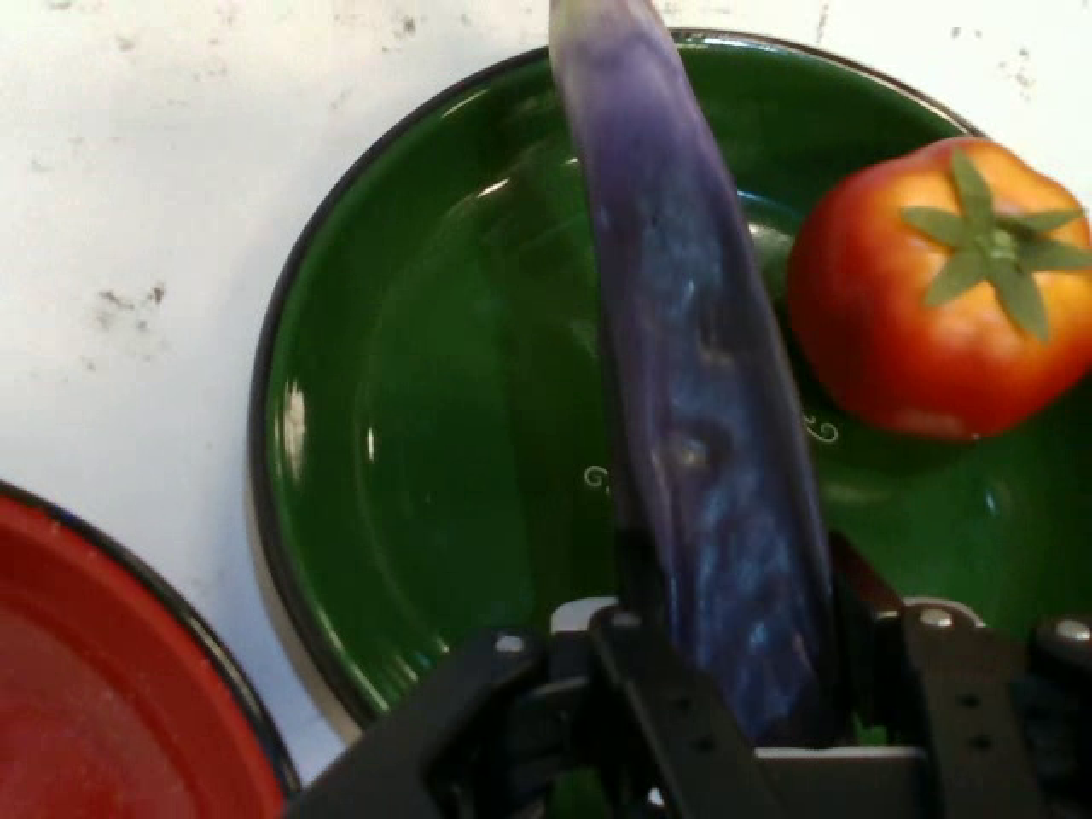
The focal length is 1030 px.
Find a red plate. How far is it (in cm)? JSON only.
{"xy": [130, 717], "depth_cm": 23.3}
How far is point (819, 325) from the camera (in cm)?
25.3
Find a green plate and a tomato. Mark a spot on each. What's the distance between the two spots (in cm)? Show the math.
Green plate: pixel (430, 442), depth ~ 27.1 cm
Tomato: pixel (939, 285), depth ~ 23.3 cm
Gap across the image ~ 12.4 cm
Depth gap = 27.1 - 23.3 = 3.8 cm
Total distance = sqrt(gap across the image**2 + depth gap**2) = sqrt(12.4**2 + 3.8**2) = 13.0 cm
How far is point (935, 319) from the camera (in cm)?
23.3
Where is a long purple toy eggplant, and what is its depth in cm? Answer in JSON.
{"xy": [710, 451], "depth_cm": 16.9}
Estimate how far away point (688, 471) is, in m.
0.168
